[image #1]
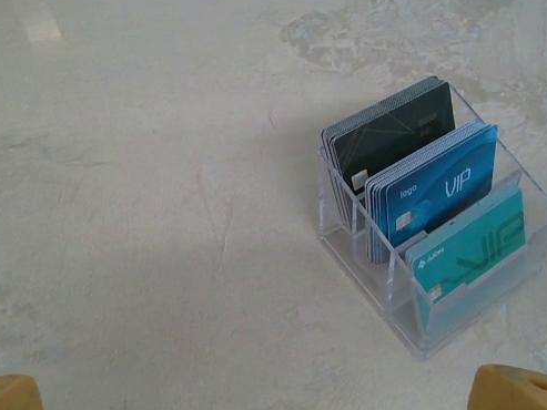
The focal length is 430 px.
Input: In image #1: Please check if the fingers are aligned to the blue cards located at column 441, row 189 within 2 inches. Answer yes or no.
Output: no
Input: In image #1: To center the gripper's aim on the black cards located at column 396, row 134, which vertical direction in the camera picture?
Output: up
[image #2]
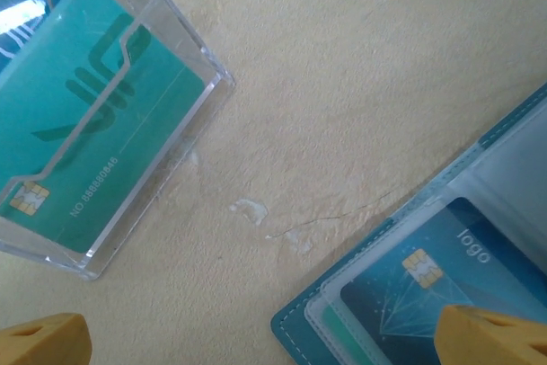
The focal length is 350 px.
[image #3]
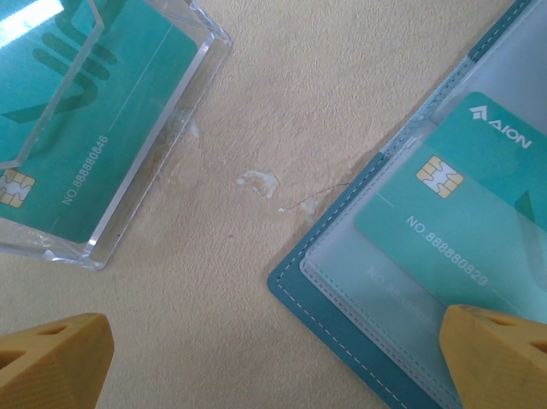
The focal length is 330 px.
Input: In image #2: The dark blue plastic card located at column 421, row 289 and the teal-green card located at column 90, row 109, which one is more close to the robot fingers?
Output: the dark blue plastic card
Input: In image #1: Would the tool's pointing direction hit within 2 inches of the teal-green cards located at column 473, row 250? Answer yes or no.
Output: no
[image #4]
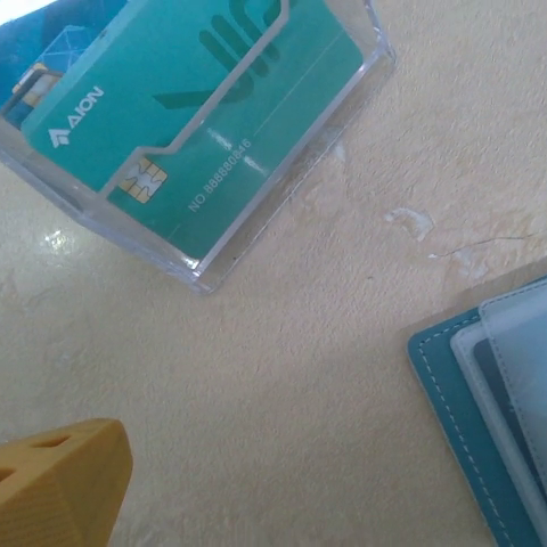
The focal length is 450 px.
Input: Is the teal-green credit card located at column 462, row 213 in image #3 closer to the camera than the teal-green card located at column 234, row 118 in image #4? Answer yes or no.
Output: yes
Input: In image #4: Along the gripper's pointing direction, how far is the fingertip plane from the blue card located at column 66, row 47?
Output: 2.6 inches
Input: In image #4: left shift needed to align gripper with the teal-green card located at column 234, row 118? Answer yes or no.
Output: yes
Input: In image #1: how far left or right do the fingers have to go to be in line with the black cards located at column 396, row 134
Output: right by 3.2 inches
